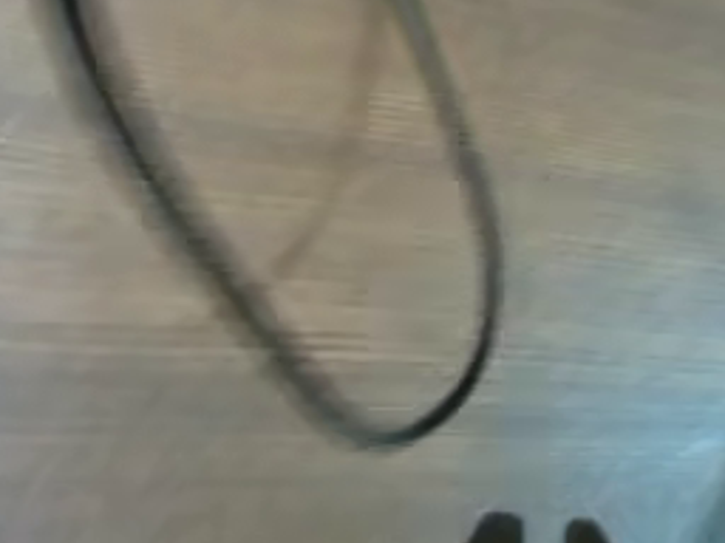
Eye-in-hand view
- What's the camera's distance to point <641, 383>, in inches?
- 10.3 inches
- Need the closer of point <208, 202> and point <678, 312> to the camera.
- Point <208, 202>
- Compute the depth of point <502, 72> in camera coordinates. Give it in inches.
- 10.1 inches
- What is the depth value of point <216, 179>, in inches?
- 9.2 inches
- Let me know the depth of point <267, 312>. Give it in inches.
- 9.2 inches
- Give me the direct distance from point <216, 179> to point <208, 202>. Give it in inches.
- 0.2 inches
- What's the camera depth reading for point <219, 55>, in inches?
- 9.2 inches
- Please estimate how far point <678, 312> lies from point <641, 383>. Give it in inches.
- 1.0 inches
